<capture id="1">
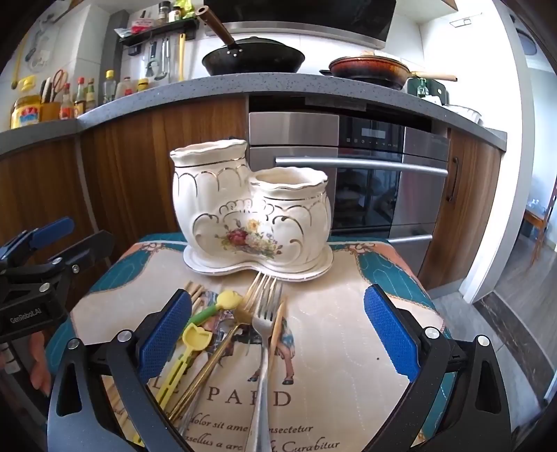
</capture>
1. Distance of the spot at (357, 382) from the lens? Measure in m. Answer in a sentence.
The spot at (357, 382) sits 0.125 m from the camera.
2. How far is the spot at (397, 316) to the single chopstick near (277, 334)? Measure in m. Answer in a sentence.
The 3D distance between the spot at (397, 316) and the single chopstick near (277, 334) comes to 0.124 m.
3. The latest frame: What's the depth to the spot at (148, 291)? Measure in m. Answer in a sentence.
The camera sees the spot at (148, 291) at a depth of 0.217 m.
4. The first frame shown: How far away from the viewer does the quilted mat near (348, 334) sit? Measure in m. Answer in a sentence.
The distance from the camera to the quilted mat near (348, 334) is 0.171 m.
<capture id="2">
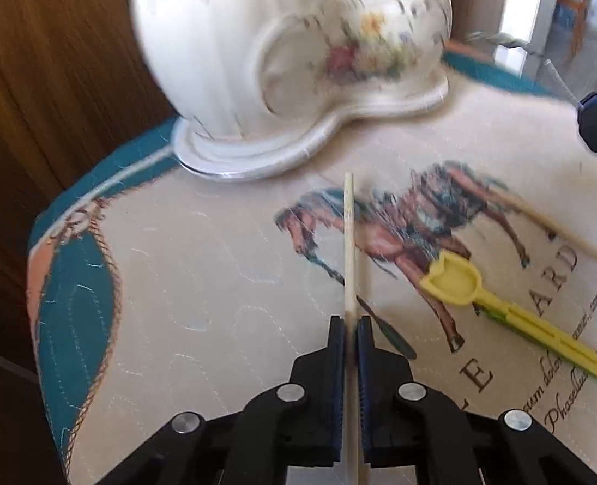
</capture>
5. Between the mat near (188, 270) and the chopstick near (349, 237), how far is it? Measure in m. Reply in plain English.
Straight-line distance, the chopstick near (349, 237) to the mat near (188, 270): 0.079 m.
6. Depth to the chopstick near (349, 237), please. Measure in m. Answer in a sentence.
The chopstick near (349, 237) sits 0.153 m from the camera.
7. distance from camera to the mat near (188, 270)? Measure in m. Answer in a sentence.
The estimated depth of the mat near (188, 270) from the camera is 0.158 m.
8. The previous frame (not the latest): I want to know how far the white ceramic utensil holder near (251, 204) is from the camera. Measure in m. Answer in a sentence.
Looking through the camera, the white ceramic utensil holder near (251, 204) is about 0.201 m away.
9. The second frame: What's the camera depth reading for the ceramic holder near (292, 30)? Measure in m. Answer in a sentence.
In camera coordinates, the ceramic holder near (292, 30) has a depth of 0.113 m.
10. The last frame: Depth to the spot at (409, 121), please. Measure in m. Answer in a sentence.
The distance from the camera to the spot at (409, 121) comes out to 0.203 m.
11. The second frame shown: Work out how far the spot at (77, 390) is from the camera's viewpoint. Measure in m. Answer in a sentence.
The estimated depth of the spot at (77, 390) from the camera is 0.126 m.
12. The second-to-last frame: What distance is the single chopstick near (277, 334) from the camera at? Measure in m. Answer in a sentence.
Relative to the camera, the single chopstick near (277, 334) sits at a depth of 0.176 m.
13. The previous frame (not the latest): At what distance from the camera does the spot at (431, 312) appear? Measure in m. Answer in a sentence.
The range from the camera to the spot at (431, 312) is 0.178 m.
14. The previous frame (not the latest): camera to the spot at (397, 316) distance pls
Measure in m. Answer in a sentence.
The spot at (397, 316) has a depth from the camera of 0.079 m.
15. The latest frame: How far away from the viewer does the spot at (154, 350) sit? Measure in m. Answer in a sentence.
Seen from the camera, the spot at (154, 350) lies at a depth of 0.137 m.
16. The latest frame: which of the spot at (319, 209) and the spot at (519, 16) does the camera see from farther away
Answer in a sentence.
For the spot at (319, 209) versus the spot at (519, 16), the deeper object is the spot at (519, 16).
